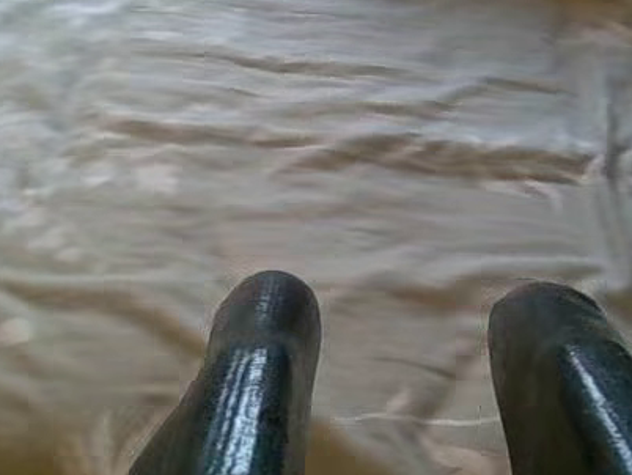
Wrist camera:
Measured from the camera, the farther of the surface at x=263, y=29 and the surface at x=428, y=255 is the surface at x=263, y=29.
The distance from the camera to the surface at x=148, y=24 is 60.2 centimeters.
From where the picture was taken, the surface at x=47, y=290 is about 38.9 centimeters away.
The surface at x=24, y=282 appears at a camera distance of 39.3 centimeters.
Looking at the surface at x=437, y=21 and the surface at x=414, y=430, what sits nearer the lens is the surface at x=414, y=430.
Measured in 3D, the distance from the surface at x=263, y=29 to the surface at x=148, y=24 is 10.4 centimeters.
